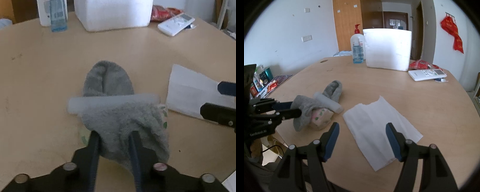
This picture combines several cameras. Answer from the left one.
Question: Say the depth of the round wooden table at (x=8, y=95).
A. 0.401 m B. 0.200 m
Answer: B

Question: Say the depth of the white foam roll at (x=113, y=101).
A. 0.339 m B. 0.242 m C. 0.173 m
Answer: C

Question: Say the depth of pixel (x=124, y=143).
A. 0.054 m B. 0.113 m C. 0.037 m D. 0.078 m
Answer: B

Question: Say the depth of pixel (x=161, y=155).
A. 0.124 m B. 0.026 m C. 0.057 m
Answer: A

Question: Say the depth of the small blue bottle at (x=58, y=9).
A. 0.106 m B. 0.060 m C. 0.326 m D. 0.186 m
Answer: C

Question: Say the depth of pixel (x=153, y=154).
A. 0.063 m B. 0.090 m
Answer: B

